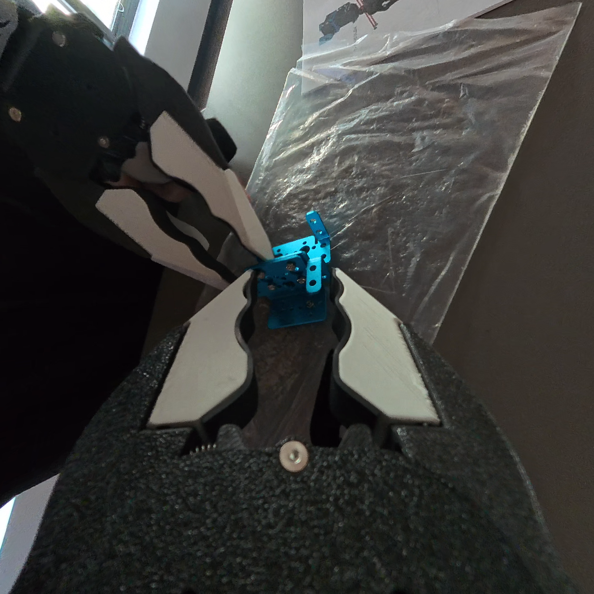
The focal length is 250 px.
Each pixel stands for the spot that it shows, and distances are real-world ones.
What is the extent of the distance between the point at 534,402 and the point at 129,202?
23.1 cm

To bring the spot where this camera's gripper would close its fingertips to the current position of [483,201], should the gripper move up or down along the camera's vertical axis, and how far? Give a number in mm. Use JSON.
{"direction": "up", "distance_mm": 37}

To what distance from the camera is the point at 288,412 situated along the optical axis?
16.6 cm

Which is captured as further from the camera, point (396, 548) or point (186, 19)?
point (186, 19)

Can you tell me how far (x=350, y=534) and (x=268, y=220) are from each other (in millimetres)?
192

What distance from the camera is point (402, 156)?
16.2cm

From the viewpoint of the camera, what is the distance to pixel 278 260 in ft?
0.486

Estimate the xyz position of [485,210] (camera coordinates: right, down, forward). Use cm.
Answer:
(10.3, -4.7, 13.6)

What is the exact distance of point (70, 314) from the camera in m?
0.198

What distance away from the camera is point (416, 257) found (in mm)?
147

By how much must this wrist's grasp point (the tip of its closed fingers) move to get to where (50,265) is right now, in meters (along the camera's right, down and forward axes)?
(-0.184, -0.008, 0.034)

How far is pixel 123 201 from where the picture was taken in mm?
143

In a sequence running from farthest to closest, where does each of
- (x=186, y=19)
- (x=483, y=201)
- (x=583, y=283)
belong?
(x=186, y=19) > (x=483, y=201) > (x=583, y=283)

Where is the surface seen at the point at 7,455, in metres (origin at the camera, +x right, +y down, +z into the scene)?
(-0.200, 0.110, 0.172)

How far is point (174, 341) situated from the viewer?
0.280ft

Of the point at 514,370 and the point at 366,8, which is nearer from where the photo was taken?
the point at 514,370

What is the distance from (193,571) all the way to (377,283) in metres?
0.143

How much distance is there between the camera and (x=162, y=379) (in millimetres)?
72

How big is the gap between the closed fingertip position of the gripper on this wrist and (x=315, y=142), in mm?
114

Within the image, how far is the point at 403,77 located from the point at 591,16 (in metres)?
0.090

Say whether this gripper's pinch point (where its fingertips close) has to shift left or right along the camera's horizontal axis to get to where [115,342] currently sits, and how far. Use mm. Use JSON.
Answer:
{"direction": "left", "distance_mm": 165}

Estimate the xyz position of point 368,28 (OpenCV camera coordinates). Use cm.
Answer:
(5.5, -20.5, 19.0)

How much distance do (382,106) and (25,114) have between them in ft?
0.679

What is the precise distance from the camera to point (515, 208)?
0.130 metres

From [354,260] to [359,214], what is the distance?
32 mm

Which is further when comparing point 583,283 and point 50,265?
point 50,265

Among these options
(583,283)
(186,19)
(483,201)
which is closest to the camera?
(583,283)
